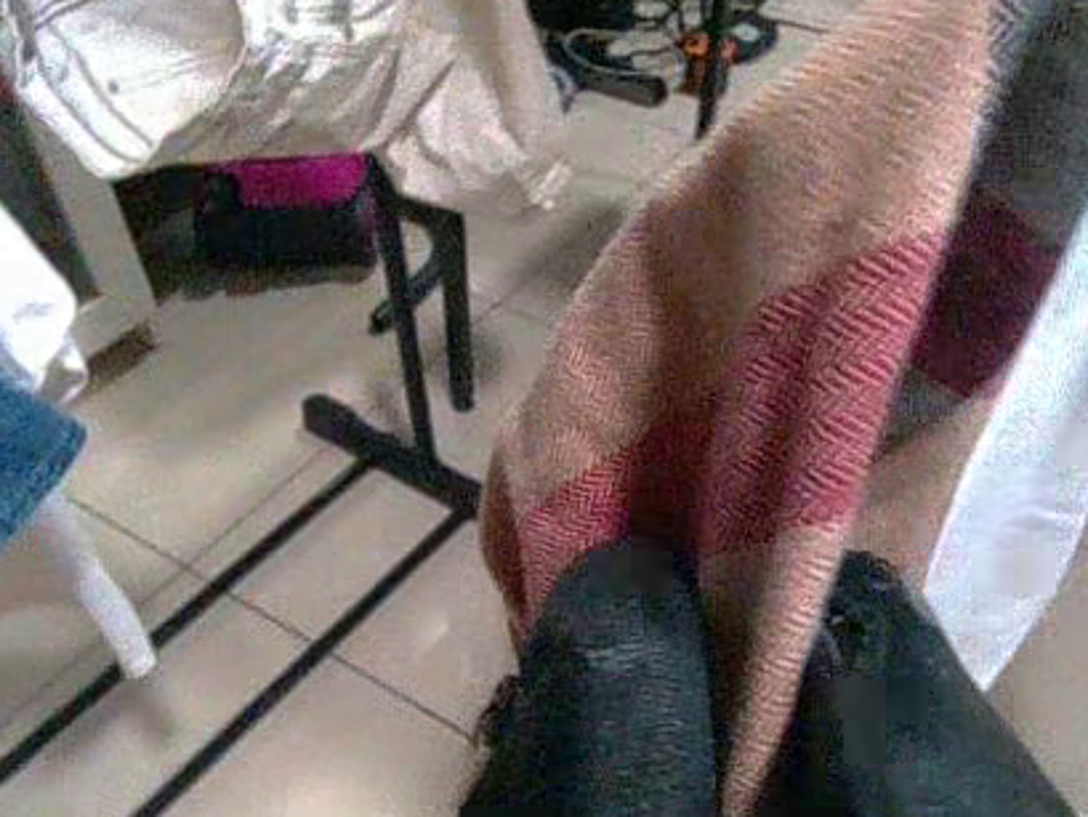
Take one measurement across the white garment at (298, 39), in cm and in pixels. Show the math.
Physical size ≈ 35.6 cm
Endpoints: (1, 39), (536, 39)
Size in the image = 536 - 1 = 535 px
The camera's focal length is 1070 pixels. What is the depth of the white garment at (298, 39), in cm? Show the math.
Depth = focal length · physical size / size in the image = 1070 · 35.6 / 535 = 71.2 cm
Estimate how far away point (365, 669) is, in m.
1.021
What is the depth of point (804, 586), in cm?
7.0
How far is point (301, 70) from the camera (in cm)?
70.6
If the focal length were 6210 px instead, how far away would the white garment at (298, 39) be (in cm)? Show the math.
Depth = focal length · physical size / size in the image = 6210 · 35.6 / 535 = 413.2 cm
